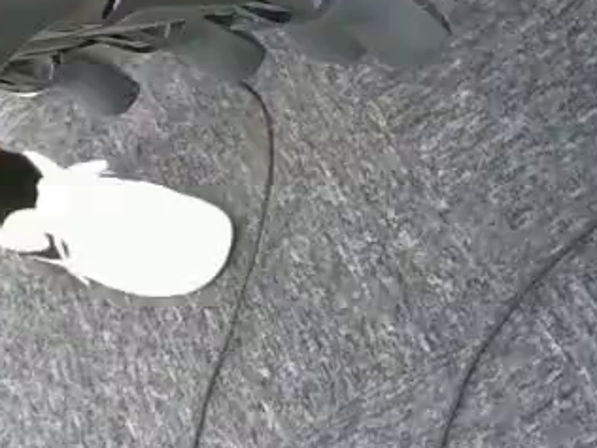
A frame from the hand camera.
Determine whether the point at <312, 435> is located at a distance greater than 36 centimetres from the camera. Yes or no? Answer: yes
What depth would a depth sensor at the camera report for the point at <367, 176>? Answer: about 73.2 centimetres
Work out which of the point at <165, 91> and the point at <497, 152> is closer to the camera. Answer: the point at <497, 152>
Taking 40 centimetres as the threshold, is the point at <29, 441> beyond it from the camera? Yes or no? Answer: yes
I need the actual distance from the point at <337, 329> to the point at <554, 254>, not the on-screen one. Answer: about 17.9 centimetres
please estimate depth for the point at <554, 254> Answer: about 64.6 centimetres
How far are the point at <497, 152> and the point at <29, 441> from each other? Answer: about 51.9 centimetres
